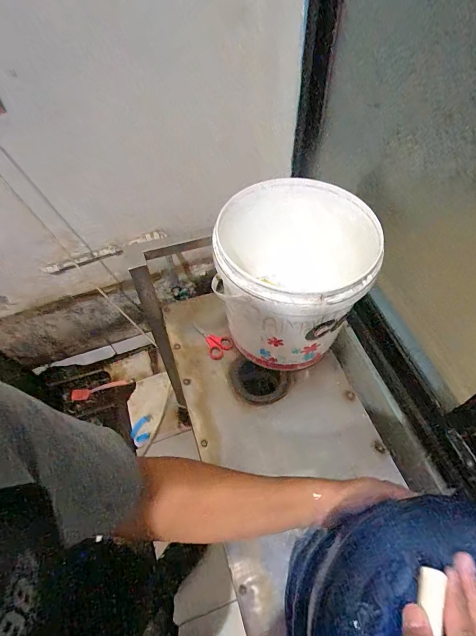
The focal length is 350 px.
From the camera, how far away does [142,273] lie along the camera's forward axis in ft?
4.268

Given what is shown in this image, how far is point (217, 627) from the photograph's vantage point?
1095 mm

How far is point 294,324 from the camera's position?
2.096 ft

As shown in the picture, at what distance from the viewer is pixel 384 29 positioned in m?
0.697

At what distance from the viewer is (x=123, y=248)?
116.0cm

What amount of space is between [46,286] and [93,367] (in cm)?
52.1

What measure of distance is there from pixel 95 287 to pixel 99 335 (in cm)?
27.2

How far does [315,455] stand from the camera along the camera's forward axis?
722mm

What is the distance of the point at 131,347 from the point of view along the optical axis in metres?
1.579

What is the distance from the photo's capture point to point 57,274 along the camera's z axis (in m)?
1.177

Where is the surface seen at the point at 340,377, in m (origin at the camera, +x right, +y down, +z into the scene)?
(0.238, 0.138, 0.816)

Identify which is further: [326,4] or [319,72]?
[319,72]

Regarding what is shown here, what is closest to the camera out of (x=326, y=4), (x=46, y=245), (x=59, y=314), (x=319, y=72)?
(x=326, y=4)

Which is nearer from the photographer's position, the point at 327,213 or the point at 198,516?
the point at 198,516

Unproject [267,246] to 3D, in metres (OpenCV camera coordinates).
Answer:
(0.070, -0.170, 0.840)

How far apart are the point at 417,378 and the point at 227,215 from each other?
21.36 inches

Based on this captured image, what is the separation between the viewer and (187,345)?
0.857 m

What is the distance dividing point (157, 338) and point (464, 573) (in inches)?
55.74

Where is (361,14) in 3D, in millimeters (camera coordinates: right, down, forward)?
(230, -566, 657)

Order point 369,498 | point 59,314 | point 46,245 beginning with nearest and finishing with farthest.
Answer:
1. point 369,498
2. point 46,245
3. point 59,314

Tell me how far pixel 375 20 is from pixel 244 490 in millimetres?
862

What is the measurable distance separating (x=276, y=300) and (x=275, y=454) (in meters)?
0.348

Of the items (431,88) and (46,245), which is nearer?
(431,88)
